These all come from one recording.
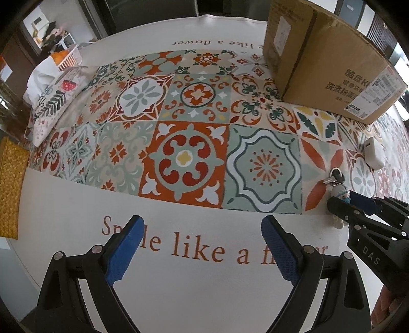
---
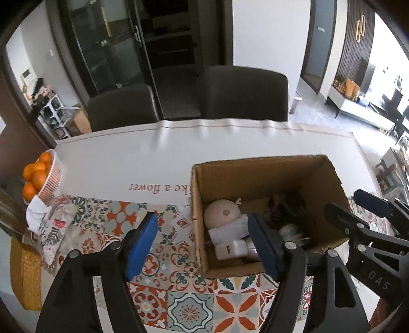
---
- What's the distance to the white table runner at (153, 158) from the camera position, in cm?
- roughly 43.3 cm
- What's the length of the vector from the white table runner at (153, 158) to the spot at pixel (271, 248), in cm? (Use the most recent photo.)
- roughly 40.9 cm
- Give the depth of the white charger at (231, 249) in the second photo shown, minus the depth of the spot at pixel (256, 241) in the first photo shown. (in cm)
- 10.0 cm
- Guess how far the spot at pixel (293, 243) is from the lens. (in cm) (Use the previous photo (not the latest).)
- roughly 7.3 cm
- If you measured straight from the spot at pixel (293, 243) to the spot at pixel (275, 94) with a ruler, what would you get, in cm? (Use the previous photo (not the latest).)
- roughly 20.9 cm
